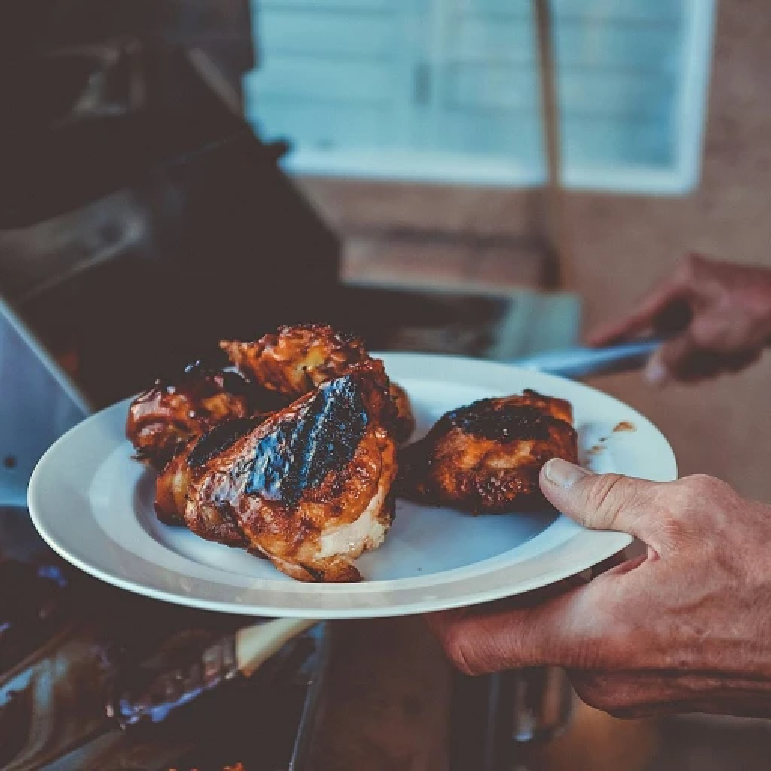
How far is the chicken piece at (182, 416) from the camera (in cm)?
46.7
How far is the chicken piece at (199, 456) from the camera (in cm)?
43.6
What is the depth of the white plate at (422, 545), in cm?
41.8
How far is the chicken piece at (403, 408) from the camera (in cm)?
50.4
